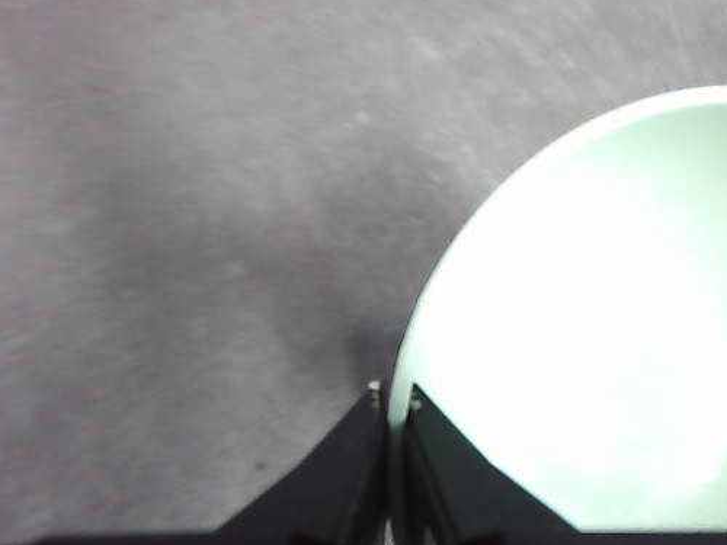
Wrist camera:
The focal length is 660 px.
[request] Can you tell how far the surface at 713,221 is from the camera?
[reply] 15.9 centimetres
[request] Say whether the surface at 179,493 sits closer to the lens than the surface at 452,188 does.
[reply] yes
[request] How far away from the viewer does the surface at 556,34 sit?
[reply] 48.6 centimetres
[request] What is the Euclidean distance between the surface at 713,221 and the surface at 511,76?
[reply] 32.9 centimetres
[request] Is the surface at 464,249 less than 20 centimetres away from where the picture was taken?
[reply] yes
